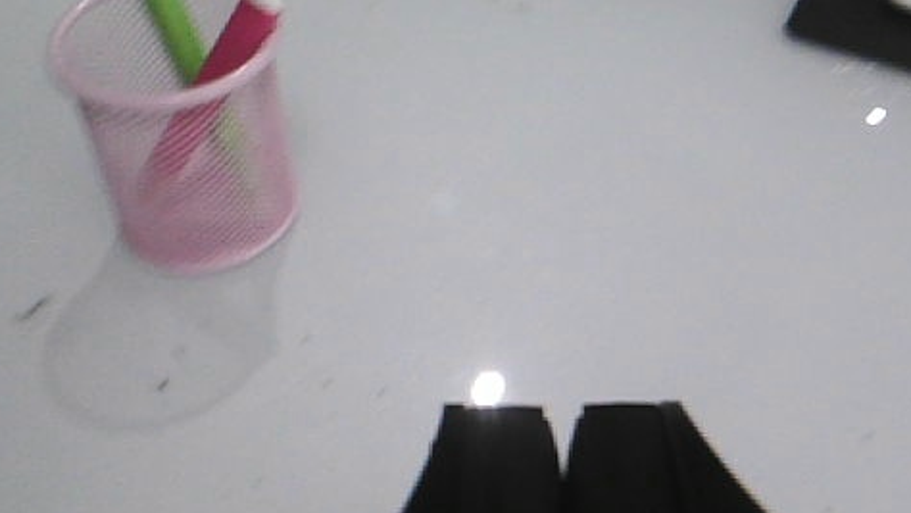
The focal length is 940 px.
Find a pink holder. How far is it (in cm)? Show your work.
Pixel: (204, 214)
Edge pixels: (98, 157), (277, 82)
Size in pixels = sqrt((277 - 98)^2 + (157 - 82)^2) = 194 px
Real size ≈ 7.7 cm
Distance = focal length * real size / size in pixels = 940 * 7.7 / 194 = 37.3 cm
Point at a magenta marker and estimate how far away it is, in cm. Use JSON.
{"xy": [252, 22], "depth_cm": 38.2}
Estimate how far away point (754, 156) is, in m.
0.502
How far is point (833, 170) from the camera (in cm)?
49.8
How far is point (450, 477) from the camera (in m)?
0.100
